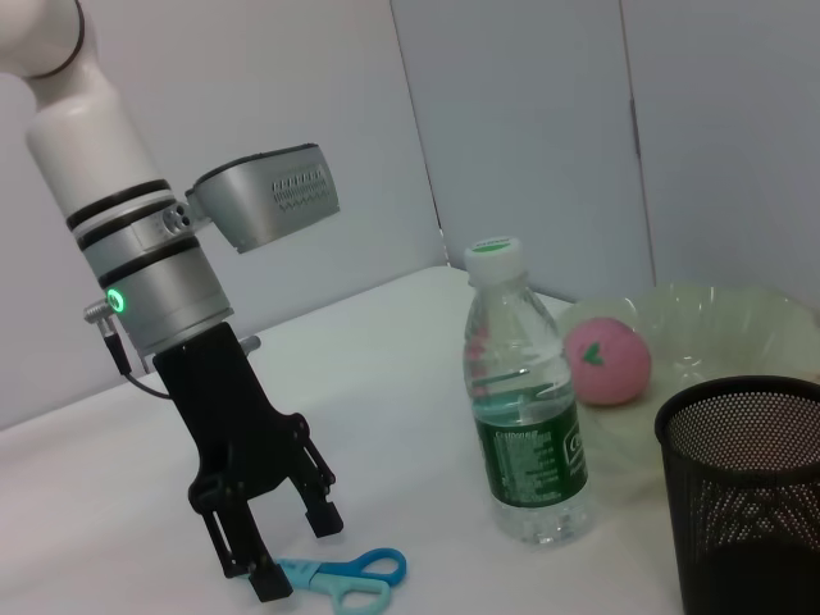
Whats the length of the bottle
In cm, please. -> 18.2
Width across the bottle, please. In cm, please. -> 5.6
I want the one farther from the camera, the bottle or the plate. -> plate
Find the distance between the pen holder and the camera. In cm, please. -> 31.1
